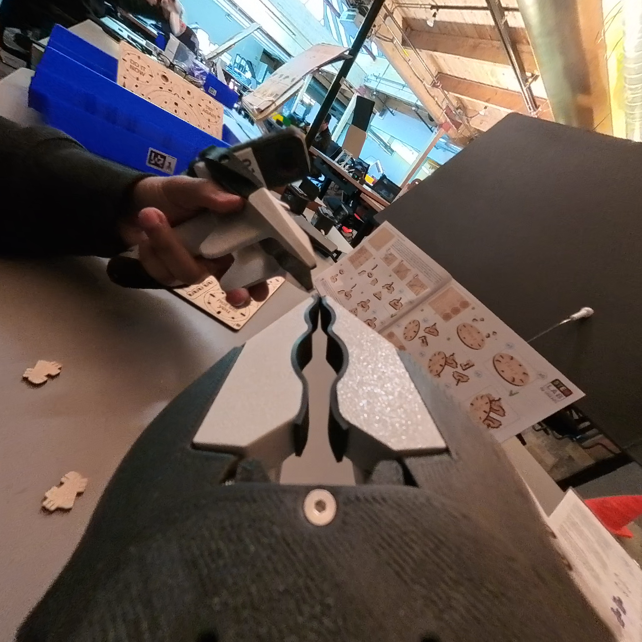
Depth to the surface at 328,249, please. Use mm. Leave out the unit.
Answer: 627
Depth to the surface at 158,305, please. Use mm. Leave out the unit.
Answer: 261
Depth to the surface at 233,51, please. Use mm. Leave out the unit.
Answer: 4924
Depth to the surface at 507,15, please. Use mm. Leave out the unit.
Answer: 3434
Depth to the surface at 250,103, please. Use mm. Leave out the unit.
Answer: 1153
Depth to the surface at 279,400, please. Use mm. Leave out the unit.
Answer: 75
